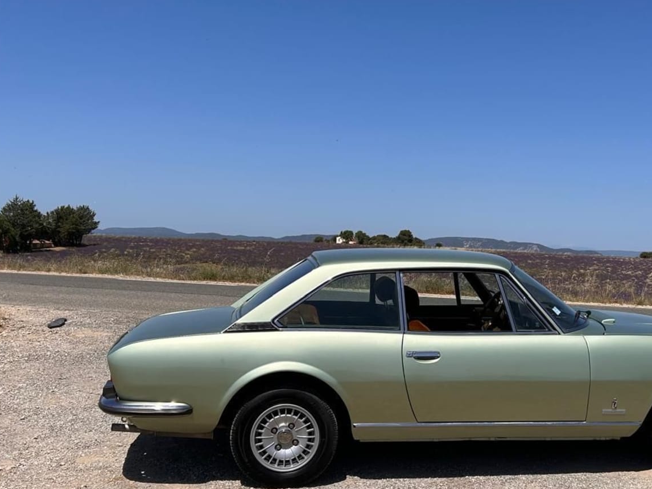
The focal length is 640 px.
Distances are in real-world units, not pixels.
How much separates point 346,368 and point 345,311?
42 cm

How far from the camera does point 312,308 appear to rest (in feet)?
14.2

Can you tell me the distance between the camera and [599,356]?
4.08 meters

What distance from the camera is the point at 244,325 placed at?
4223 millimetres

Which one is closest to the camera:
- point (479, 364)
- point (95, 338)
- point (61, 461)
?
point (479, 364)

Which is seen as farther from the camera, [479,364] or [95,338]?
[95,338]

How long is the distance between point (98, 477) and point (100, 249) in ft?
155

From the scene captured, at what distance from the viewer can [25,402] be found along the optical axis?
6319 mm

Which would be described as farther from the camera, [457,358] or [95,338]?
[95,338]

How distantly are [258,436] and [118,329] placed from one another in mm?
6528

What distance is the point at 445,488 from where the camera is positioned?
4110 millimetres

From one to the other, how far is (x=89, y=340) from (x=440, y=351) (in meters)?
6.63

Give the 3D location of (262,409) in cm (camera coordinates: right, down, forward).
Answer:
(-40, 106, 408)

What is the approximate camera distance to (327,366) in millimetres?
4062

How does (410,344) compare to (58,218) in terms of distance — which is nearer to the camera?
(410,344)

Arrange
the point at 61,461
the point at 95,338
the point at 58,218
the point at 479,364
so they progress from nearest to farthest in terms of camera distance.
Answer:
the point at 479,364 < the point at 61,461 < the point at 95,338 < the point at 58,218

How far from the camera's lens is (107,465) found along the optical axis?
4.70 m

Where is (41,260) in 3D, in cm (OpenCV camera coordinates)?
(-934, 62, 2270)

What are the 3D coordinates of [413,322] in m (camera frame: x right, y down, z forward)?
(0.61, 0.55, 4.38)

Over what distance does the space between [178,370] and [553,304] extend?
2.58 meters

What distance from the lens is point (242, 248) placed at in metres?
54.1

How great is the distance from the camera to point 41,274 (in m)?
20.2

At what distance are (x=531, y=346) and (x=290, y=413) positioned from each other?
165cm
